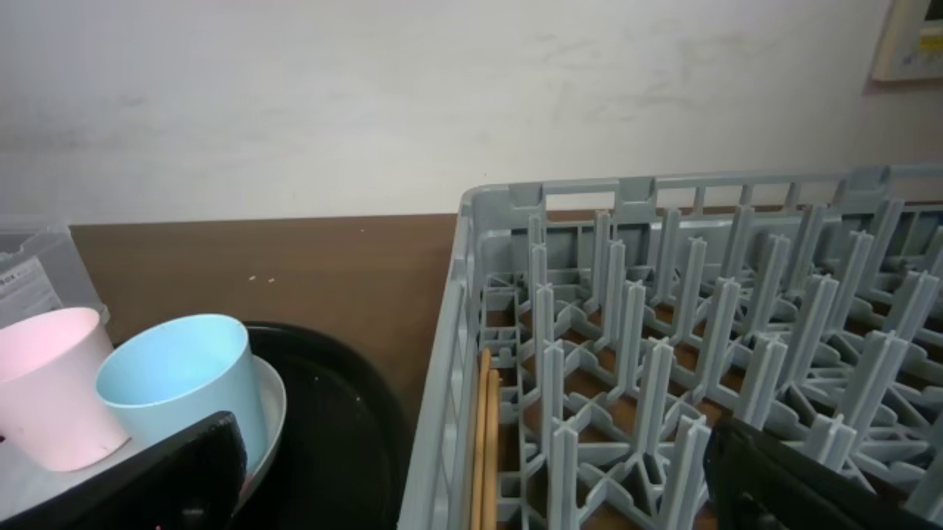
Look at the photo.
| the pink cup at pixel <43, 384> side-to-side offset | left by 23.2 cm |
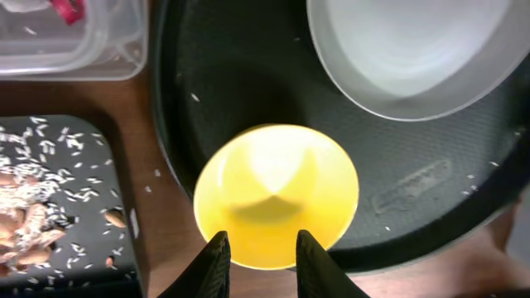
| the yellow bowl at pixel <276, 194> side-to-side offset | right by 1.0 cm |
